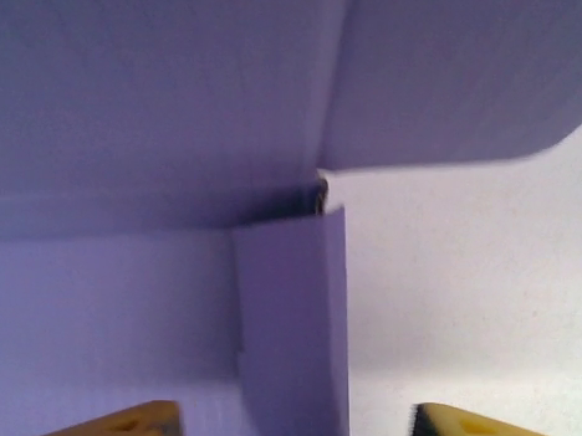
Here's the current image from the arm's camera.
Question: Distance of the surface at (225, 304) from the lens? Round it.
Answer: 13 centimetres

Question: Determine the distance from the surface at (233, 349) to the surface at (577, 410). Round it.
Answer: 10 centimetres

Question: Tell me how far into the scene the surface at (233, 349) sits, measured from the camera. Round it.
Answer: 13 centimetres

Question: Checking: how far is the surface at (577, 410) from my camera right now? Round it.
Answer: 14 centimetres

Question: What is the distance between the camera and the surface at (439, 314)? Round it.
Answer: 14 centimetres

